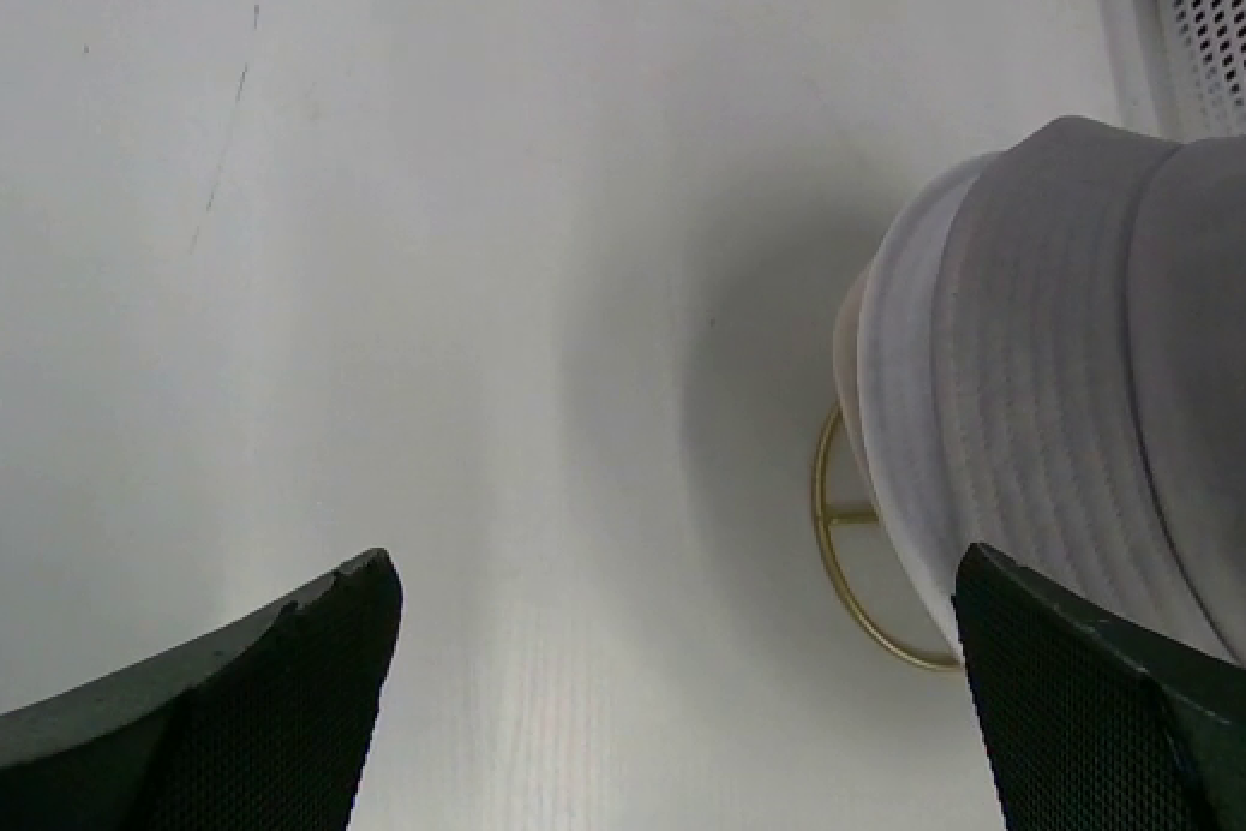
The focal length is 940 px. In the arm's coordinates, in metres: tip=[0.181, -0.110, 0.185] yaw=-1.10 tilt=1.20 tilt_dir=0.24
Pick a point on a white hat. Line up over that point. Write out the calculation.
White hat: at (1160, 375)
Going straight down, the gripper lands at: (401, 634)
Error right in the picture ~ 0.152 m
Error up in the picture ~ 0.060 m
Picture right, in the arm's axes = (cos(yaw), sin(yaw)) = (cos(-1.10), sin(-1.10)) = (0.454, -0.891)
Picture up, in the arm's axes = (-sin(yaw), cos(yaw)) = (0.891, 0.454)
Move = error right * picture right + error up * picture up = 0.152 * (0.454, -0.891) + 0.060 * (0.891, 0.454) = (0.122, -0.108) m
Target = tip + move = (0.181, -0.110) + (0.122, -0.108) = (0.303, -0.218) m
Distance to move = sqrt(0.122**2 + (-0.108)**2) = 0.163 m
Lined up to begin with (within 0.02 m)? 0.163 >= 0.02, so no
